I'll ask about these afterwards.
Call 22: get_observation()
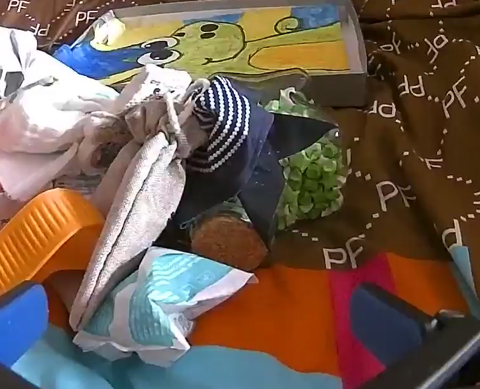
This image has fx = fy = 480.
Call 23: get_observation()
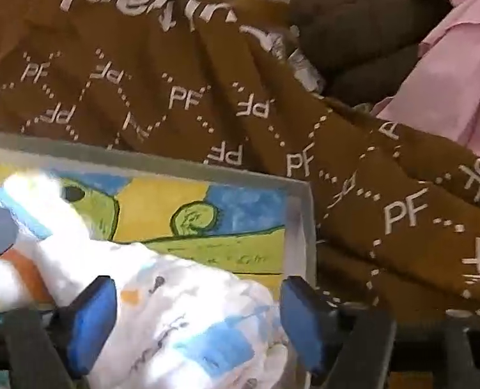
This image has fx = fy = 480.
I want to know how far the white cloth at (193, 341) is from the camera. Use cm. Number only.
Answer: 18.5
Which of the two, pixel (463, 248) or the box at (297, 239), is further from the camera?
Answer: box at (297, 239)
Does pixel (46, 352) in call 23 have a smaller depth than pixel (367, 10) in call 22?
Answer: Yes
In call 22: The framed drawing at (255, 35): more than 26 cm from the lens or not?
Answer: Yes
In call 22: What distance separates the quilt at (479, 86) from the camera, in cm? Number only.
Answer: 33.1
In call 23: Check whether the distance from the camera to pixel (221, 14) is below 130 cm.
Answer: Yes
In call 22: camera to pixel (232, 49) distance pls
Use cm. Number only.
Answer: 55.9
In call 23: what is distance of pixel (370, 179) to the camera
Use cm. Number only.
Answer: 33.1
